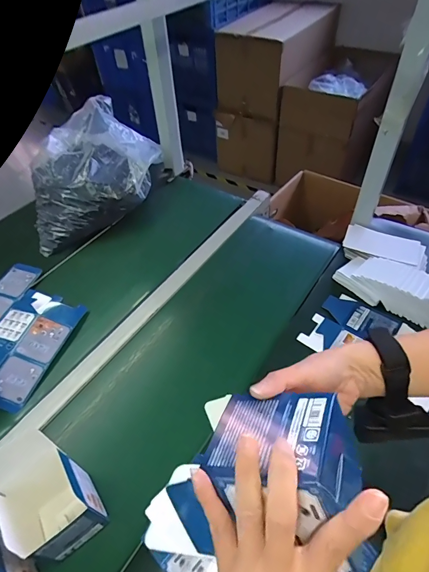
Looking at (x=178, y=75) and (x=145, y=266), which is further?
(x=178, y=75)

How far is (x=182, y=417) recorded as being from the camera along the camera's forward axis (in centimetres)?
64.5

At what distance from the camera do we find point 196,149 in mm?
2093

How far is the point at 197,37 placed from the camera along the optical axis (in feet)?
5.427

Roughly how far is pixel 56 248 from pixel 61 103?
2.038 m

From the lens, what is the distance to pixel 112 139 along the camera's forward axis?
89.2 cm

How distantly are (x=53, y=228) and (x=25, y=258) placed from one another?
0.221m

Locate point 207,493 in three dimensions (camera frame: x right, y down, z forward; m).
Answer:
(-0.005, 0.142, 0.241)

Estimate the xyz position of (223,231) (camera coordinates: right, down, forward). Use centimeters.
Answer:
(2.1, -13.5, 86.9)

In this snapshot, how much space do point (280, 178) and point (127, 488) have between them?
1.886m

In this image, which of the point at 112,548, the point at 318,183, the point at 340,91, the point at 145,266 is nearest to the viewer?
the point at 112,548

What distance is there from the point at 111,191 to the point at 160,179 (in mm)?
237

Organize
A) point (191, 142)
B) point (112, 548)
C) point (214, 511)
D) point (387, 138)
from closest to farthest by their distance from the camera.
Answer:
point (214, 511)
point (112, 548)
point (387, 138)
point (191, 142)

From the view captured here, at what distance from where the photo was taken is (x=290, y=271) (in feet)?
3.146

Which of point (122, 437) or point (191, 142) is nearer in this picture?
point (122, 437)

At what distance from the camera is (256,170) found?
2.064 metres

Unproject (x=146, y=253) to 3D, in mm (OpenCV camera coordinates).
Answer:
(-201, -96, 1037)

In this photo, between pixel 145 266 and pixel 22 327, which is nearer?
pixel 22 327

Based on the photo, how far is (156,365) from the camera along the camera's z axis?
0.653m

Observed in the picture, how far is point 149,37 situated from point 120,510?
0.926 metres

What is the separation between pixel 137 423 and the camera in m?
0.609

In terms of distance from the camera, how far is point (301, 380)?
12.03 inches

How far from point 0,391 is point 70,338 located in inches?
5.76
